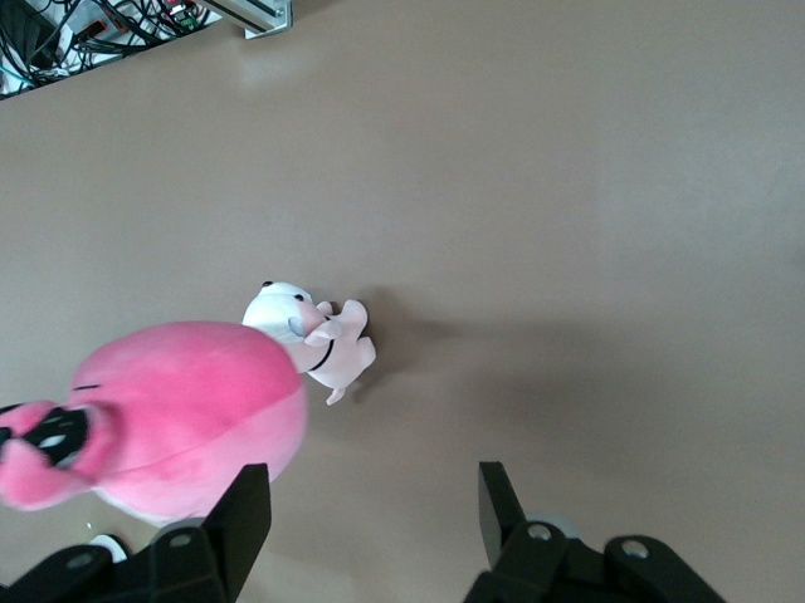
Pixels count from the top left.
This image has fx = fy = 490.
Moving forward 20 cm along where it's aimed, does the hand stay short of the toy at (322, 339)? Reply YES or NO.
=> YES
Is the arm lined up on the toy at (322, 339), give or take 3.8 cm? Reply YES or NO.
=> NO
